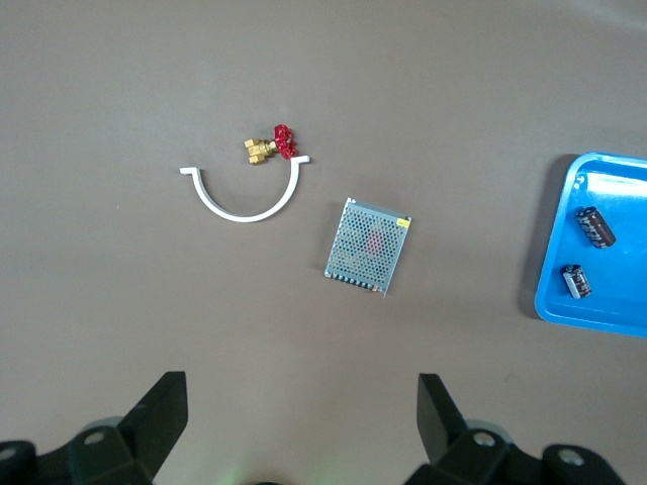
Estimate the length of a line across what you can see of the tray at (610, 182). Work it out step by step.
Physical span ≈ 26.4 cm
Edges: (589, 327), (615, 155)
Apparent span = √((615 − 589)² + (327 − 155)²) = 174 px
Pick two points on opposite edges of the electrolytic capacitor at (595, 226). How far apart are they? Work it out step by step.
Physical span ≈ 6.6 cm
Edges: (583, 209), (608, 246)
Apparent span = √((608 − 583)² + (246 − 209)²) = 45 px
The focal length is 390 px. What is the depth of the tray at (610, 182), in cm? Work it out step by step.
Distance = focal length × physical span ÷ apparent span = 390 × 26.4 ÷ 174 = 59.2 cm
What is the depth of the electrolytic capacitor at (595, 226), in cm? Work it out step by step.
Distance = focal length × physical span ÷ apparent span = 390 × 6.6 ÷ 45 = 57.2 cm
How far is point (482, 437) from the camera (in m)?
0.105
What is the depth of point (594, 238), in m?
0.586
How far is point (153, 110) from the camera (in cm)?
60.7
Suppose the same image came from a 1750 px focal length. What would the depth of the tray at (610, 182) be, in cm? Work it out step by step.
Distance = focal length × physical span ÷ apparent span = 1750 × 26.4 ÷ 174 = 265.5 cm
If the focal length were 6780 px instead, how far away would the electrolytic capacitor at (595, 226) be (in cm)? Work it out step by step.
Distance = focal length × physical span ÷ apparent span = 6780 × 6.6 ÷ 45 = 994.4 cm
